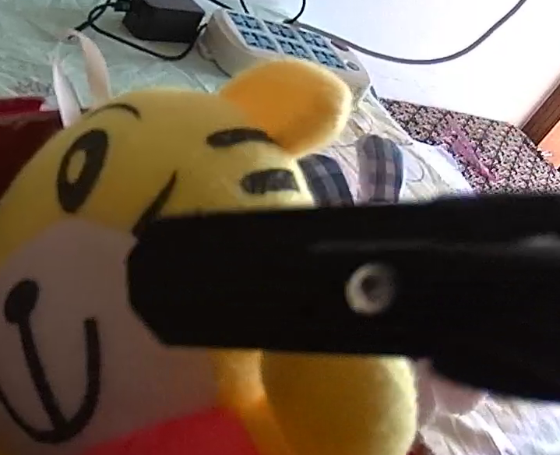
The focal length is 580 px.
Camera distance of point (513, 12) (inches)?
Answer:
Its depth is about 39.3 in.
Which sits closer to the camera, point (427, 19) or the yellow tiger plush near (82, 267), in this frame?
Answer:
The yellow tiger plush near (82, 267) is closest.
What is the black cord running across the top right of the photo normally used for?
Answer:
Carrying electricity or signals
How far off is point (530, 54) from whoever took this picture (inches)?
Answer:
45.7 in.
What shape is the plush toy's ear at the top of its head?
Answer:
The ear is rounded.
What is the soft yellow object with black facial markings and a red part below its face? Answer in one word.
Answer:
Plush
